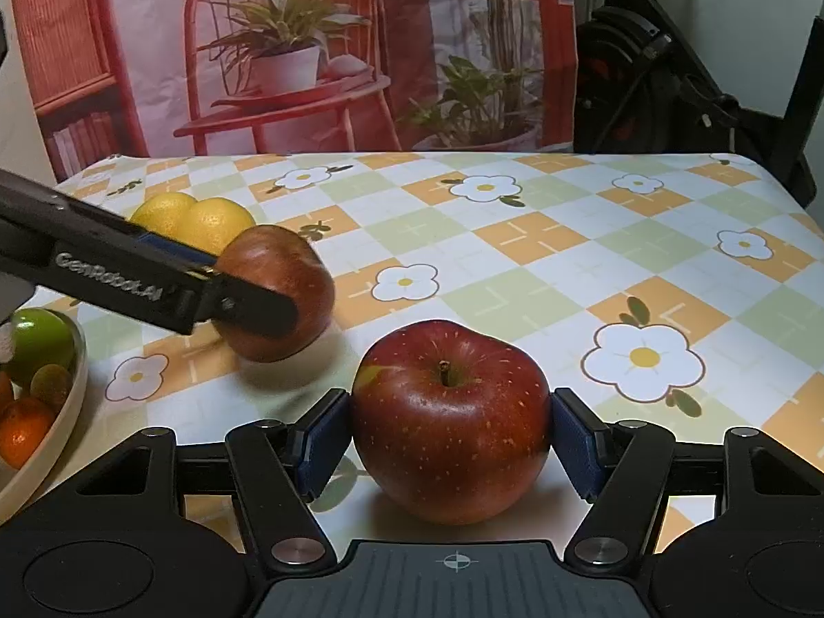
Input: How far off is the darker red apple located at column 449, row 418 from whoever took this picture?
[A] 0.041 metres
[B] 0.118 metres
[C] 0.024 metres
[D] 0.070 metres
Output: B
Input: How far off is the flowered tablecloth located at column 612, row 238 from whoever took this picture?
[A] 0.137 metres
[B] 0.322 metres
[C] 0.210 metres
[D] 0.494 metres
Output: B
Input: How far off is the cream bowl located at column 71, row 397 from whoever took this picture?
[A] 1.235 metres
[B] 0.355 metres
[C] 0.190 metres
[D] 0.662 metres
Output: C
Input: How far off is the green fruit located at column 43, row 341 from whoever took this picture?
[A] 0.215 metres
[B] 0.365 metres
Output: A
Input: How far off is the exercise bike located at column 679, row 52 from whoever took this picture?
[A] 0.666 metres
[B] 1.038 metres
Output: B
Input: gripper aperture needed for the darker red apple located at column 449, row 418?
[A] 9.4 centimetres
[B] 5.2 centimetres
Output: B
